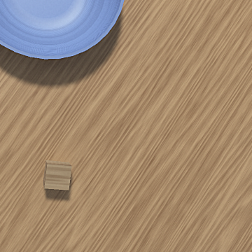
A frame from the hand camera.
**Give me the range from the camera to the surface at (172,189). (Unit: millimetres)**
around 435 mm

**Which of the block at (57,175) and the surface at (219,77) is the camera farther from?**
the surface at (219,77)

**Need depth of the surface at (54,80) from the camera. (Unit: millimetres)**
around 388 mm

**Need depth of the surface at (22,24) from the camera. (Unit: millimetres)**
around 369 mm

**Report the depth value at the surface at (141,93). (Unit: millimetres)**
around 416 mm

**Measure how far the block at (57,175) and the surface at (22,24) are from each other. (Unit: millimetres)**
around 162 mm

